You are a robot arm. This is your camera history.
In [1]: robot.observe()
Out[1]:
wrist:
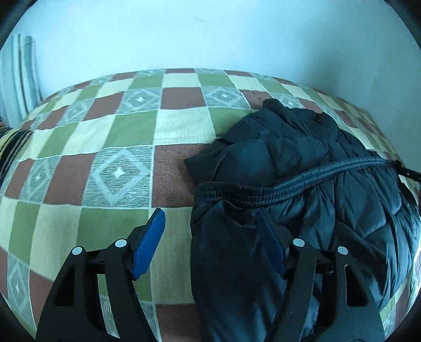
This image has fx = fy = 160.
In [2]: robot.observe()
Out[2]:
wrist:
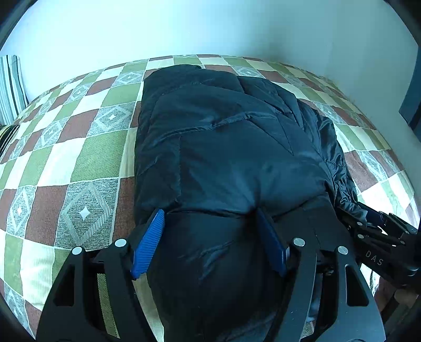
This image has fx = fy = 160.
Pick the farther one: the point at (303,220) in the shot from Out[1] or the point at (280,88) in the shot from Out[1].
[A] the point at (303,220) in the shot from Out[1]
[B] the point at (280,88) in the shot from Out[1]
[B]
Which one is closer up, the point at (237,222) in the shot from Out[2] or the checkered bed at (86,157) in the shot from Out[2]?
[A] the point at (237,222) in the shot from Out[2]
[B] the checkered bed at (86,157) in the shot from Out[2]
[A]
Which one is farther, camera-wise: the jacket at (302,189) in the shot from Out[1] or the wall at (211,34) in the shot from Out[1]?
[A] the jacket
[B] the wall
[B]
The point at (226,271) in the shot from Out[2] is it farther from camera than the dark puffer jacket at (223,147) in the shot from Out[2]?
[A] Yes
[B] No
[B]
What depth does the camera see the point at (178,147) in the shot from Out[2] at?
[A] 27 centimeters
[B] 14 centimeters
[B]
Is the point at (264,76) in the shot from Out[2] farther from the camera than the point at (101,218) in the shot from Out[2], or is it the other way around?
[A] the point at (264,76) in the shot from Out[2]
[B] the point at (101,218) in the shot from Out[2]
[A]
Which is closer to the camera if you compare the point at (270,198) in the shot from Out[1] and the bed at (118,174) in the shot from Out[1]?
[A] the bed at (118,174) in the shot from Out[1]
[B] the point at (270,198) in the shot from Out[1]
[B]
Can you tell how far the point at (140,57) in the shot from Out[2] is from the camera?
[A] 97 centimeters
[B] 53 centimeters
[B]
